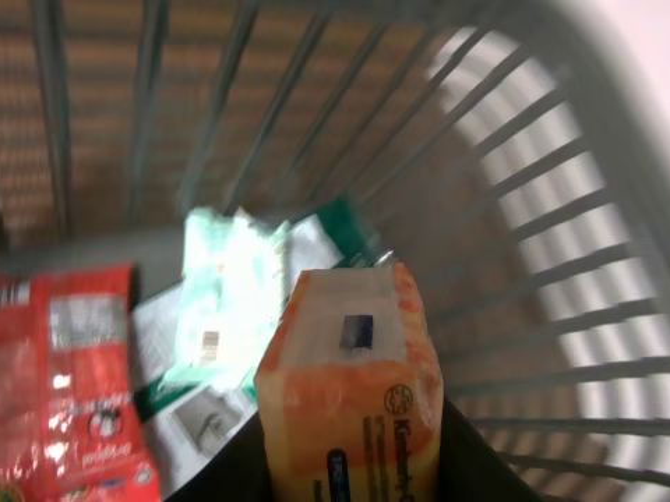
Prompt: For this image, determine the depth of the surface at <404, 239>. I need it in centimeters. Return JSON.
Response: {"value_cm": 42.1}

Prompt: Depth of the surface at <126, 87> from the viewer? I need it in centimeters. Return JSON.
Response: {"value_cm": 21.3}

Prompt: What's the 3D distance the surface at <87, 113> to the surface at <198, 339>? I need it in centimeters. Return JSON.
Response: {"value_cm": 15.9}

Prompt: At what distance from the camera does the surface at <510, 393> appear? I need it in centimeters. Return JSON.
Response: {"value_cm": 33.8}

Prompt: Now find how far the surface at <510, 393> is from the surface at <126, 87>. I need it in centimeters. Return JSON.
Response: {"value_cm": 32.0}

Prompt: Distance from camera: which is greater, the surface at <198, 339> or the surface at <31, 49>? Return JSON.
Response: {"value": "surface at <198, 339>"}

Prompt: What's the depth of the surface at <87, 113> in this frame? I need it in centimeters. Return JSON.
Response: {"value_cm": 22.0}

